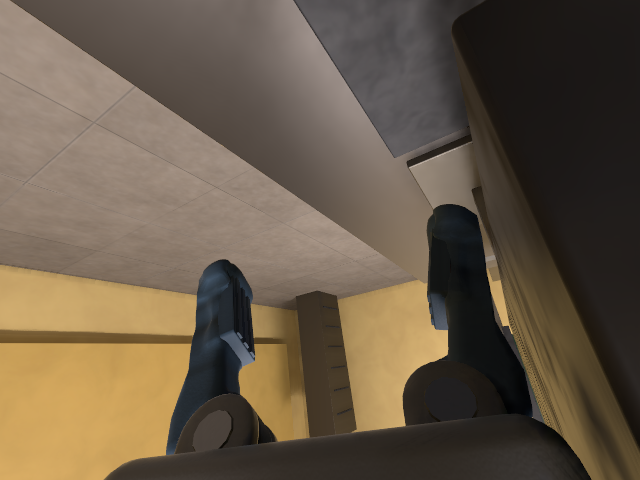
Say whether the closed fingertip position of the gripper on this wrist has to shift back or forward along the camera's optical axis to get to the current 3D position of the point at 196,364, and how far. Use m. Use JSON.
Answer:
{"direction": "back", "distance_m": 0.035}

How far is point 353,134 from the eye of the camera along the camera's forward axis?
1.149 feet

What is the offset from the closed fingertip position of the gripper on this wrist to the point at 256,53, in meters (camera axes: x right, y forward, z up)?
(-0.056, 0.126, 0.157)

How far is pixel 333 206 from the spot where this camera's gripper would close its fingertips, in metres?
0.381

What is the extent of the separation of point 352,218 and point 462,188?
183mm

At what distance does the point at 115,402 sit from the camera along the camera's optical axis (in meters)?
2.444

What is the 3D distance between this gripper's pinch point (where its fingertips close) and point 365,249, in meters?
2.770

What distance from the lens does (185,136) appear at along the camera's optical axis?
1.304 meters

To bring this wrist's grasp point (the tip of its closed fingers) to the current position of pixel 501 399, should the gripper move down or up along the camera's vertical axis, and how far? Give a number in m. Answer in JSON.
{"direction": "down", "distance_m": 0.023}

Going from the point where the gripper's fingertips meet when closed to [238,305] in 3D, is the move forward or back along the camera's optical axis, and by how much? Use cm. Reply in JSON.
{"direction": "back", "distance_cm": 1.7}

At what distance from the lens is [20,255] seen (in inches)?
82.65

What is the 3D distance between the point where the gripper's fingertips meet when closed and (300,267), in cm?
299.6

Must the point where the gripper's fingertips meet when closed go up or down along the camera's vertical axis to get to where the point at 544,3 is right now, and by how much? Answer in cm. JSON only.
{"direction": "up", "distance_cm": 3.9}

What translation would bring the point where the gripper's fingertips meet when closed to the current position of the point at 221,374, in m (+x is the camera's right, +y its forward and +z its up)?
(-0.032, -0.039, -0.031)

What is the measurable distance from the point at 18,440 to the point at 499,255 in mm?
2950

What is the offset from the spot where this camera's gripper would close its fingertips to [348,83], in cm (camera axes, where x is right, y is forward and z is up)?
(2.1, 15.9, 14.9)

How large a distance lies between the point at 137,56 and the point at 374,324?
4428 mm

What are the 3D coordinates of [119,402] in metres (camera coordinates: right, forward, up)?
(-1.610, 2.468, -1.304)

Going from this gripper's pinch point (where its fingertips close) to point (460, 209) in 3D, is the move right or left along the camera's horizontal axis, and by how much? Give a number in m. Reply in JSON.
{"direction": "right", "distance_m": 0.041}

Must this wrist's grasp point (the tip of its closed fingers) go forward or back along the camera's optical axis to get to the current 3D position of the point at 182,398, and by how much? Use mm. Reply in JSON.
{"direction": "back", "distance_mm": 44}
